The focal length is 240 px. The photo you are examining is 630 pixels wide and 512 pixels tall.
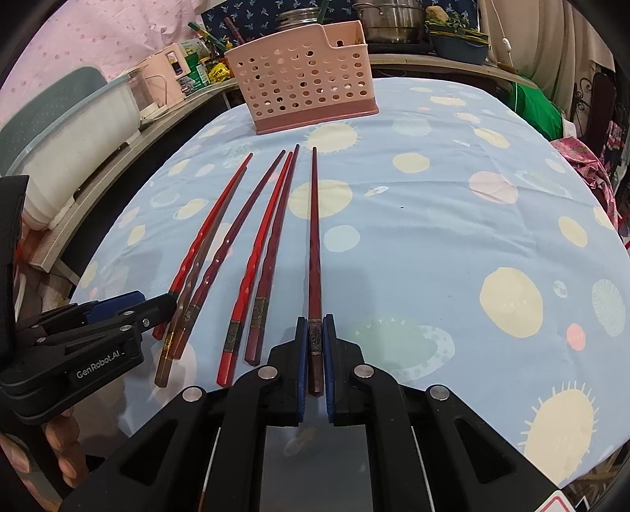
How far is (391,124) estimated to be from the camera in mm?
249

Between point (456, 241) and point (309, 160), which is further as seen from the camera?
point (309, 160)

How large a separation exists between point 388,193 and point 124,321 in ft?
0.65

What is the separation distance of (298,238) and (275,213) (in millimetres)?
40

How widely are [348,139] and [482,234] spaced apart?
17.9 cm

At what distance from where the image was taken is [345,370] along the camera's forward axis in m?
0.08

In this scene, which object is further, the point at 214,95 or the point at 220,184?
the point at 214,95

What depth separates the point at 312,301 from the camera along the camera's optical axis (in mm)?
138

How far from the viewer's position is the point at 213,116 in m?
0.67

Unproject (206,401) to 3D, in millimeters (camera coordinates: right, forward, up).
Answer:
(-35, 63, -44)

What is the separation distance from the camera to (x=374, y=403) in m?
0.06

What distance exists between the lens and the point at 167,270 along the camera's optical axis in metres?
0.19

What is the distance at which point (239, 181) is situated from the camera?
0.799ft

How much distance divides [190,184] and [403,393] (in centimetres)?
32.0

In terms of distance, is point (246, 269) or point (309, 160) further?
point (309, 160)

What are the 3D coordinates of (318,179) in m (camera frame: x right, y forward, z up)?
(0.002, 0.211, 0.077)

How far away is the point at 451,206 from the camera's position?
157 millimetres

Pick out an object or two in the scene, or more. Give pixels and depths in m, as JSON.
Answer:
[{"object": "pink perforated utensil holder", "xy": [303, 79], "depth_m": 0.249}]
